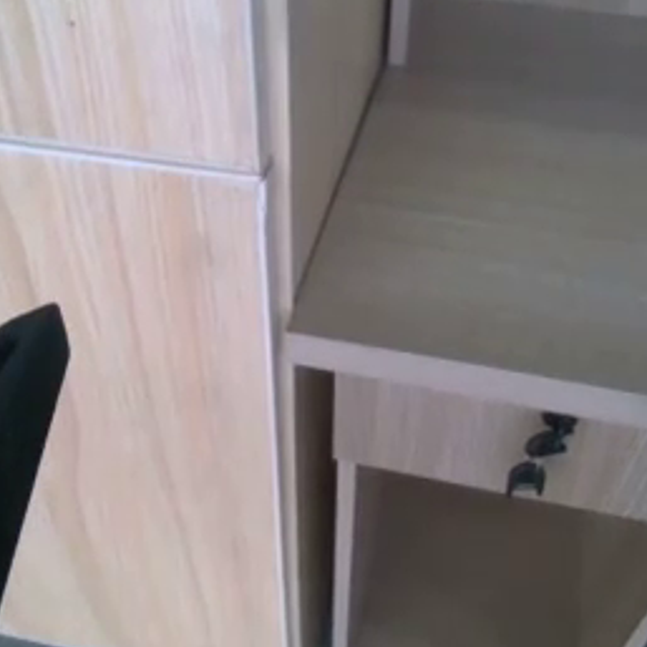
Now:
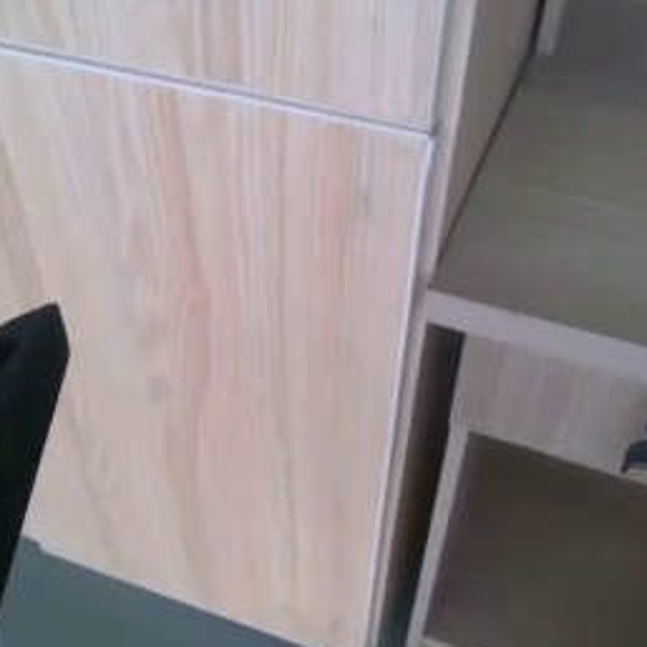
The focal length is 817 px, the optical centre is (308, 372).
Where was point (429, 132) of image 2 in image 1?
[259, 173]
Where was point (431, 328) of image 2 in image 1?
[299, 369]
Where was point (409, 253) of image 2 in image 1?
[260, 296]
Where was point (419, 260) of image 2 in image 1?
[272, 302]
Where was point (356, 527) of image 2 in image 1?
[258, 568]
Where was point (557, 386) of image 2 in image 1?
[434, 414]
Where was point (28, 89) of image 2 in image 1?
out of view
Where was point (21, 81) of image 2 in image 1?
out of view
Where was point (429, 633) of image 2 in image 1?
out of view
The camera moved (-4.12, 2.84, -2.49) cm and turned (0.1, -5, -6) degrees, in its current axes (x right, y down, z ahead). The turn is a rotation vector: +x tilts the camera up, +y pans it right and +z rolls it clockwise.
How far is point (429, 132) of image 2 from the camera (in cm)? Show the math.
In image 1: (259, 173)
Lens distortion: small
Corrected for the turn = (259, 173) rotated by (-0.1, 5, 6) degrees = (351, 174)
Parallax in x = 351 − 429 = -78 px
Pixels from centre = 351 − 308 = 43 px
Depth = (focal length × move right − pixels from centre × move ahead) ÷ parallax = (817 × (-4.12) − 43 × (-2.49)) ÷ (-78) = (-3366.04 − (-107.07)) ÷ (-78) = -3258.97 ÷ (-78) = 41.8 cm
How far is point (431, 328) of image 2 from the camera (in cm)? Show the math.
In image 1: (299, 369)
Lens distortion: small
Corrected for the turn = (299, 369) rotated by (-0.1, 5, 6) degrees = (371, 373)
Parallax in x = 371 − 431 = -60 px
Pixels from centre = 371 − 308 = 63 px
Depth = (focal length × move right − pixels from centre × move ahead) ÷ parallax = (817 × (-4.12) − 63 × (-2.49)) ÷ (-60) = (-3366.04 − (-156.87)) ÷ (-60) = -3209.17 ÷ (-60) = 53.5 cm
